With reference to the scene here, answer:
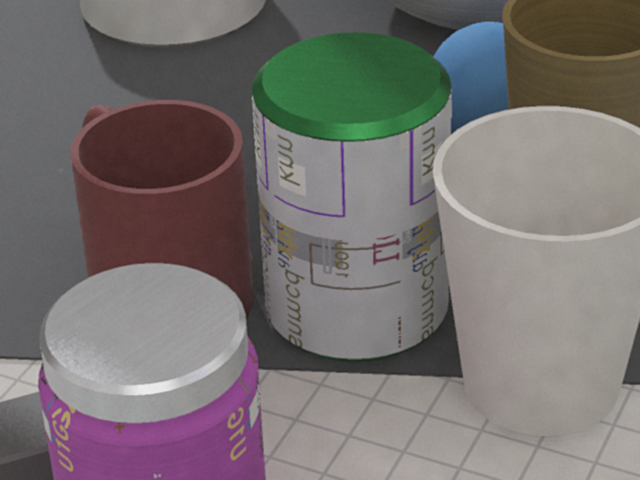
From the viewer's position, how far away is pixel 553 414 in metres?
0.626

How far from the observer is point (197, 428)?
0.522m

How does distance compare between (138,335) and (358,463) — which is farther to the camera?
(358,463)

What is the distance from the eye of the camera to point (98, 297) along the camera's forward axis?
54.5cm

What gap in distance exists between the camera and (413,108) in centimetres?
61.4

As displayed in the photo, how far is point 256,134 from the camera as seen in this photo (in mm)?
638

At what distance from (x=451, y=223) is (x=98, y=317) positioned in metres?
0.131

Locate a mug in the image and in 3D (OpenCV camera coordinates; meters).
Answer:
(169, 215), at (-0.056, -0.009, 0.641)

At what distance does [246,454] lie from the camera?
0.545 m

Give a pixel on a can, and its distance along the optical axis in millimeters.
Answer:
[352, 193], 620 millimeters

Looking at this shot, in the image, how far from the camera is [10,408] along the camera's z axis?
2.053 ft

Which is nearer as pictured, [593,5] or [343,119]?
[343,119]

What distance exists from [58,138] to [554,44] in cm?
24.9

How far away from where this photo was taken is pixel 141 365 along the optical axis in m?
0.517

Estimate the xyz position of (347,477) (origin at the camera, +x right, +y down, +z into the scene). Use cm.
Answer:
(1.0, 8.6, 62.2)

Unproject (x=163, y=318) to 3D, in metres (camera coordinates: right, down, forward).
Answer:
(-0.049, 0.024, 0.535)

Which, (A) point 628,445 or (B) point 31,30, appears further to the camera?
(B) point 31,30

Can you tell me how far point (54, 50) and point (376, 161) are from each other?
0.316 metres

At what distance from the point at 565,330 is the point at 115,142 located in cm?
20.4
